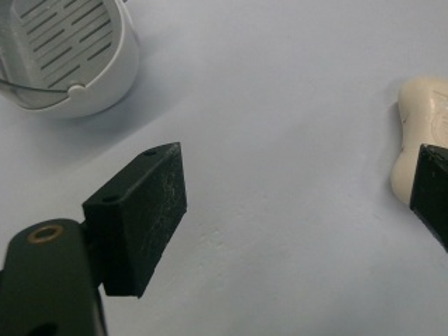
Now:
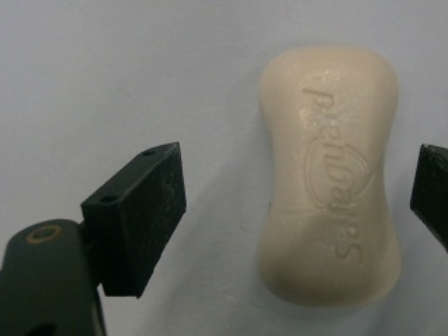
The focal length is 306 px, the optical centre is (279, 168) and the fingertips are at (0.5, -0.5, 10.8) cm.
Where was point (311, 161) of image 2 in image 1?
[436, 123]
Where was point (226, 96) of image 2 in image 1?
[370, 97]
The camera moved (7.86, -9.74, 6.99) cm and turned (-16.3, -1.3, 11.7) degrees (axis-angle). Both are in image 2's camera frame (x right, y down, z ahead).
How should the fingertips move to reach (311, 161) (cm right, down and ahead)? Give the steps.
Same point in image 1: (436, 123)
Lens distortion: small
With the camera's turn undone = (436, 123) rotated by (16.3, 1.3, -11.7) degrees = (439, -10)
Parallax in y = -10 - 161 = -171 px
Pixels from centre = -10 - 168 = -178 px
Depth = (focal length · move down - pixels from centre · move ahead) / parallax = (306 · (-9.74) - (-178) · 6.99) / (-171) = (-2980.44 - (-1244.22)) / (-171) = -1736.22 / (-171) = 10.2 cm
Right of the camera = (x - centre x) · depth / focal length = (311 - 279) · 10.2 / 306 = 1.1 cm
Down from the camera = (y - centre y) · depth / focal length = (161 - 168) · 10.2 / 306 = -0.2 cm
From the fingertips = (right, down, depth) - fingertips = (1.1, -0.2, 10.2) - (0.5, -0.5, 10.8) = (0.6, 0.3, -0.6) cm
Is that point where the fingertips would close? yes
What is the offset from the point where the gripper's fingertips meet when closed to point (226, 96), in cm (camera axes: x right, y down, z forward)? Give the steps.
Same point in image 1: (370, 97)
Lens distortion: small
With the camera's turn undone = (370, 97) rotated by (16.3, 1.3, -11.7) degrees = (362, -26)
Parallax in x = 362 - 226 = 136 px
Pixels from centre = 362 - 279 = 83 px
Depth = (focal length · move right - pixels from centre · move ahead) / parallax = (306 · 7.86 - 83 · 6.99) / 136 = (2405.16 - 580.17) / 136 = 1824.99 / 136 = 13.4 cm
Right of the camera = (x - centre x) · depth / focal length = (226 - 279) · 13.4 / 306 = -2.3 cm
Down from the camera = (y - centre y) · depth / focal length = (96 - 168) · 13.4 / 306 = -3.2 cm
From the fingertips = (right, down, depth) - fingertips = (-2.3, -3.2, 13.4) - (0.5, -0.5, 10.8) = (-2.8, -2.7, 2.6) cm
Is that point where the fingertips would close? no
